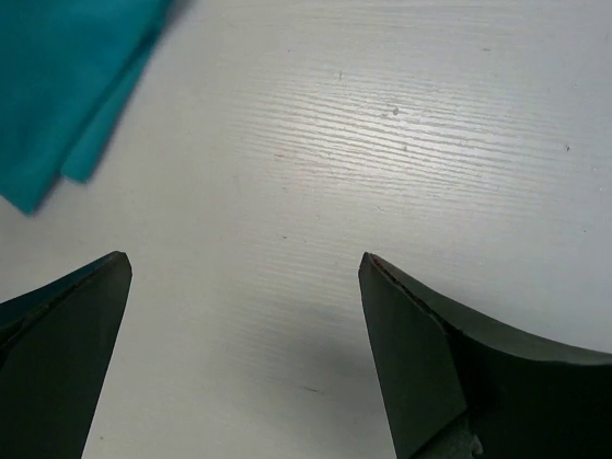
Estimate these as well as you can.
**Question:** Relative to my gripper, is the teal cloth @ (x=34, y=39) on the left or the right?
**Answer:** Left

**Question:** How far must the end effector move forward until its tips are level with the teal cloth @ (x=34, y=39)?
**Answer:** Approximately 186 millimeters

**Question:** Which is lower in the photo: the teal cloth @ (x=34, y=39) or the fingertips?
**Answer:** The fingertips

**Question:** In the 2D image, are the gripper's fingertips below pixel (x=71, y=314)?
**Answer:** No

